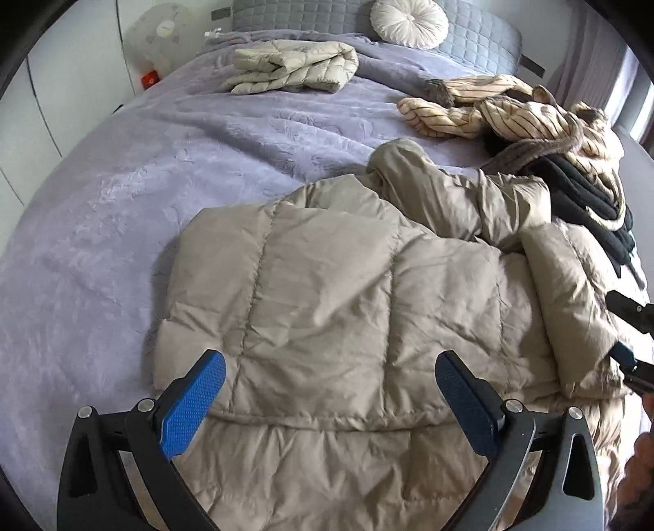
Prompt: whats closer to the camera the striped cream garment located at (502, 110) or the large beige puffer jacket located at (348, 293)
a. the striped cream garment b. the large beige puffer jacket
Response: b.

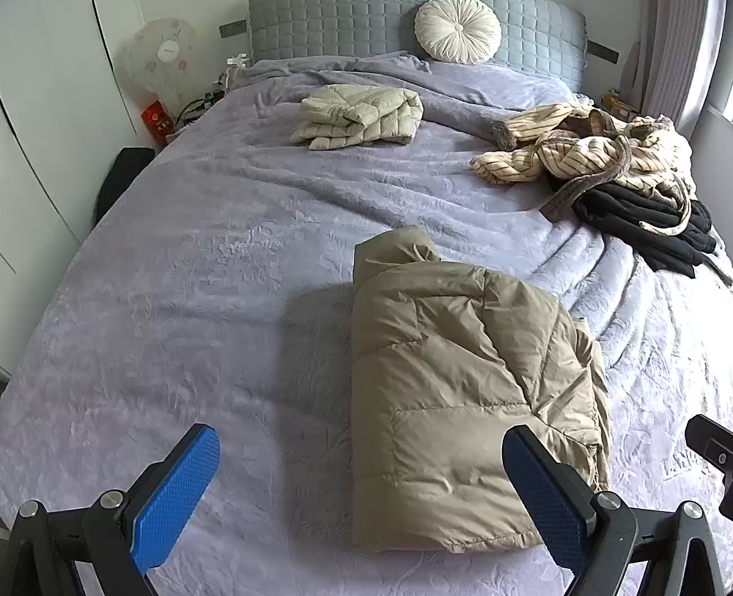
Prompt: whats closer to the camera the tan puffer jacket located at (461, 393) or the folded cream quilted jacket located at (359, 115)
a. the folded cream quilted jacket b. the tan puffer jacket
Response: b.

